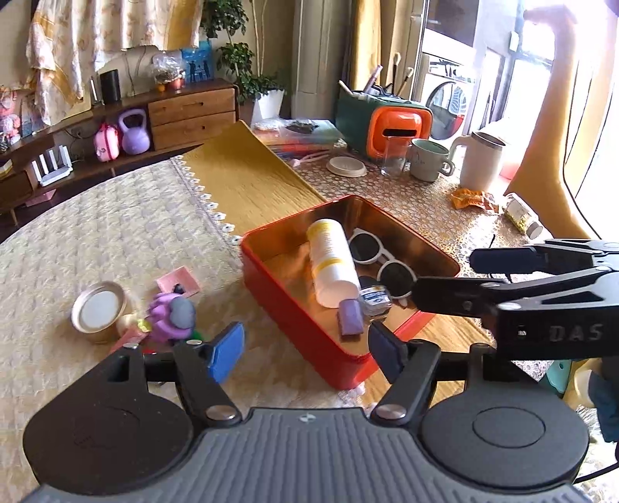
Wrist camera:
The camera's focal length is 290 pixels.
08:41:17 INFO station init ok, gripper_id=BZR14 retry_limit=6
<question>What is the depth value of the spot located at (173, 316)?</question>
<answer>9.5 in</answer>
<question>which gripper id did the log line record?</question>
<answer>BZR14</answer>
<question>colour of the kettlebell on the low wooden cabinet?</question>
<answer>purple</answer>
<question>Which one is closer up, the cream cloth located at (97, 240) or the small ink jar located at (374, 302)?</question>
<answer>the small ink jar</answer>
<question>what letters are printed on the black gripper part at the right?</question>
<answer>DAS</answer>
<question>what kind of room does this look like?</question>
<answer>a home living area</answer>
